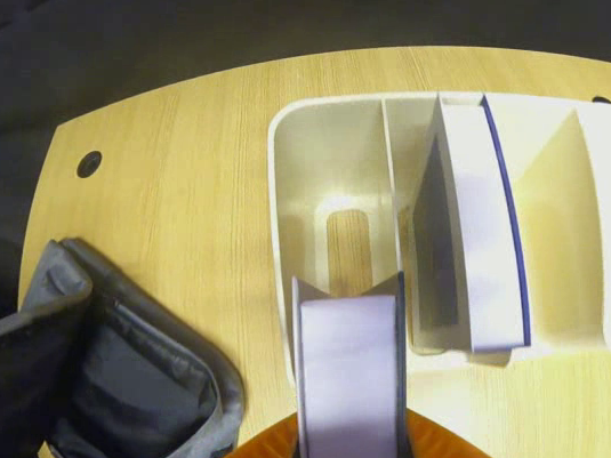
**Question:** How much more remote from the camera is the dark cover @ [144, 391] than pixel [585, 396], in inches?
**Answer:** About 4 inches.

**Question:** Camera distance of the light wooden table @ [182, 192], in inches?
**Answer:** About 19 inches.

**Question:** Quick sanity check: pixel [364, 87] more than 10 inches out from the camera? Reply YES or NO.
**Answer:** YES.

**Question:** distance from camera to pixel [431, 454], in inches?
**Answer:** About 4 inches.

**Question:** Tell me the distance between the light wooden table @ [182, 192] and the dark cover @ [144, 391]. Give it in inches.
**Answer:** About 11 inches.

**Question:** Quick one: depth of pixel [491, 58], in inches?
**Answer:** About 18 inches.

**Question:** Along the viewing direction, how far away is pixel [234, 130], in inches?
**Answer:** About 19 inches.

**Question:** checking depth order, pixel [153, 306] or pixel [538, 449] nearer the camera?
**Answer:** Pixel [538, 449].

